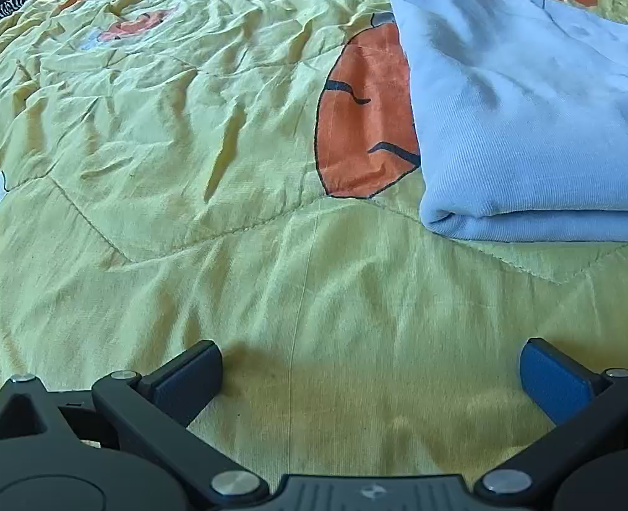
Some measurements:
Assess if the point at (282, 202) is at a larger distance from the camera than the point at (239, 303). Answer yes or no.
yes
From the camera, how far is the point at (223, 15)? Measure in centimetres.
about 34.6 cm
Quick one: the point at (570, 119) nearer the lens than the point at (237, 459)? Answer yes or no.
no
